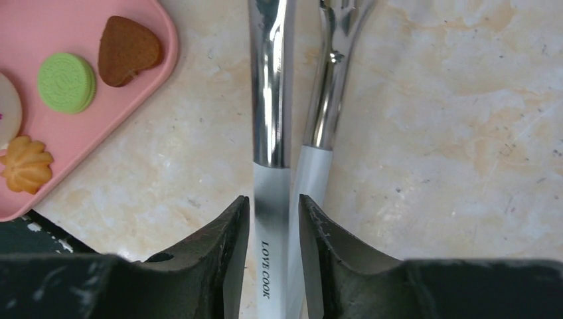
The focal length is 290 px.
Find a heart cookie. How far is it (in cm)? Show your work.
Position in the image: (131, 51)
Opposite edges: (119, 86), (140, 24)
Apparent size = √((140 - 119)² + (86 - 24)²) = 65 px
Physical size ≈ 4.6 cm
Depth = focal length × physical size / apparent size = 290 × 4.6 / 65 = 20.5 cm
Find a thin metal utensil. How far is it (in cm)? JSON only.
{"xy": [344, 13], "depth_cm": 18.5}
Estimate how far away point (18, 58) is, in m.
0.225
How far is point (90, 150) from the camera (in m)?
0.213
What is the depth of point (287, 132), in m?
0.127
